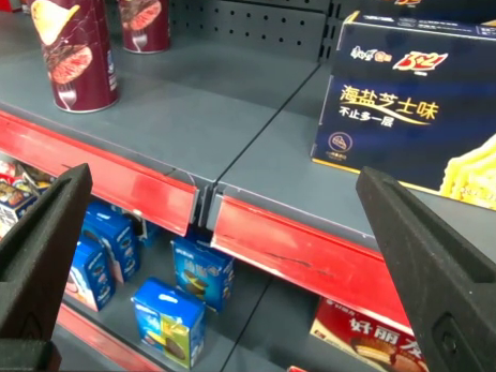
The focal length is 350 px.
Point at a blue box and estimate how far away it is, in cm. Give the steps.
Position in the image: (168, 310)
Edges: (131, 299), (203, 340)
Apparent size = sqrt((203 - 131)**2 + (340 - 299)**2) = 83 px
Physical size ~ 13.1 cm
Distance = focal length * physical size / apparent size = 350 * 13.1 / 83 = 55.2 cm
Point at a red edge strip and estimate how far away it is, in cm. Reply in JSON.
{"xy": [83, 328], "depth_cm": 65.1}
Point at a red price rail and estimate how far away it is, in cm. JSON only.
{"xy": [304, 239], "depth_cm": 24.7}
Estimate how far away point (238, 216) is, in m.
0.269
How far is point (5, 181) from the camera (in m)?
0.728
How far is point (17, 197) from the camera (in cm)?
63.3
